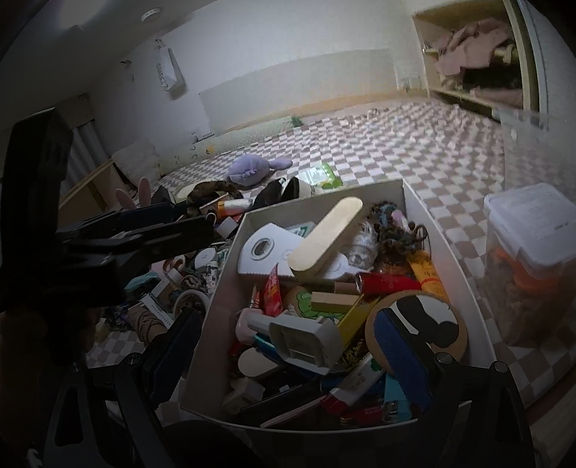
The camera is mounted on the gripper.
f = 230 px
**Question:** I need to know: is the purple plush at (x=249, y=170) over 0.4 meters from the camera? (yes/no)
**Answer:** yes

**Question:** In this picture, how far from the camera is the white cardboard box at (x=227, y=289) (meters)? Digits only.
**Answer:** 0.271

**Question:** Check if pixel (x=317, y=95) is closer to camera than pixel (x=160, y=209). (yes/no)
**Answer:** no

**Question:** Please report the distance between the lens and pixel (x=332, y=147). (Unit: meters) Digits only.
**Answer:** 0.799

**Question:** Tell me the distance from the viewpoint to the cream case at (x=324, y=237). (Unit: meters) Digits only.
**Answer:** 0.260

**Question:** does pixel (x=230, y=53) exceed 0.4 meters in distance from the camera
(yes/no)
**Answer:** yes

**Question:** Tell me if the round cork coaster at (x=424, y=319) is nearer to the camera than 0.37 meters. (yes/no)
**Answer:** yes

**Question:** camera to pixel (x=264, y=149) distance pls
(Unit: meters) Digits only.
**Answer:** 1.042

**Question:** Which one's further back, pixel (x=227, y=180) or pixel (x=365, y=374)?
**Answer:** pixel (x=227, y=180)

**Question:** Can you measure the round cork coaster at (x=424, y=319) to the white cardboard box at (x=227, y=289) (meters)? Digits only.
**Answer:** 0.222

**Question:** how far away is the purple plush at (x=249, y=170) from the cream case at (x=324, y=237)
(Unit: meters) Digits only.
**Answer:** 0.495

